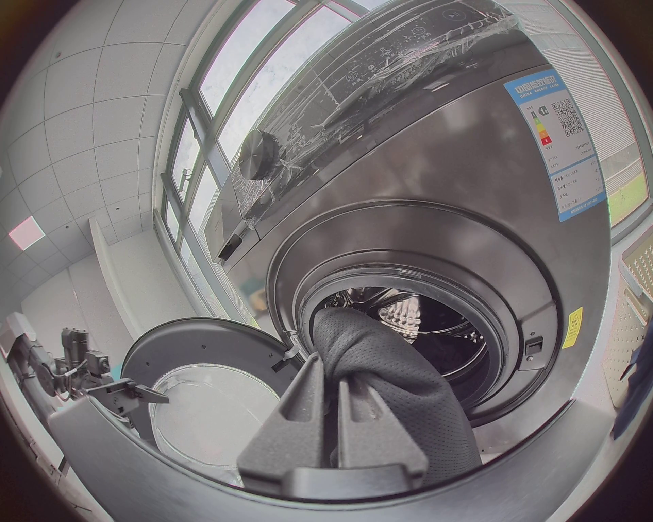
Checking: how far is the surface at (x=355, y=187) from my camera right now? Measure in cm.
Roughly 15.0cm
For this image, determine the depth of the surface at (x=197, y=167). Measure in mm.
Roughly 1524mm
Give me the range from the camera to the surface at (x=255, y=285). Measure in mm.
Roughly 324mm
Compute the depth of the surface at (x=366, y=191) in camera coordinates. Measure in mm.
Roughly 148mm
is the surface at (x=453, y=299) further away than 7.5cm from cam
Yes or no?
Yes
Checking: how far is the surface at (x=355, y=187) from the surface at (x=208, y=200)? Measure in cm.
Roughly 211.5cm
